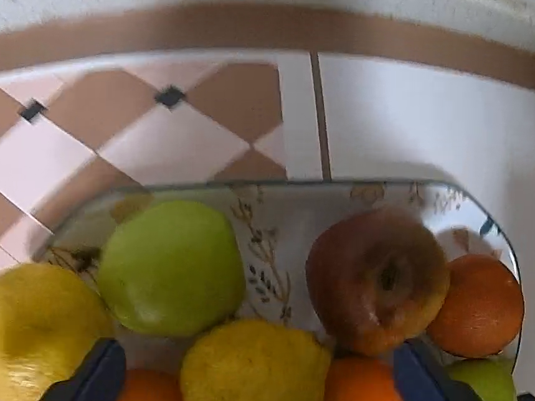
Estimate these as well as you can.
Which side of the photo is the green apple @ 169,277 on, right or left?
left
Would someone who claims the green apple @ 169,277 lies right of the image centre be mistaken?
yes
